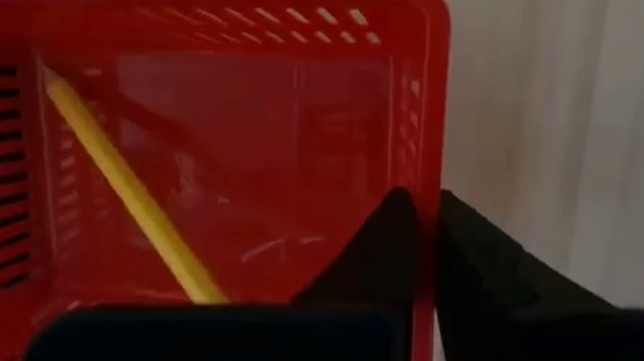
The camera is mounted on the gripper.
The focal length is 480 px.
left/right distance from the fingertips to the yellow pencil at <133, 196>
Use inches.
left 3.2 inches
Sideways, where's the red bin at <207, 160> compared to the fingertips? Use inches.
left 2.5 inches
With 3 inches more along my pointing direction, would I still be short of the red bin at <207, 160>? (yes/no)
no
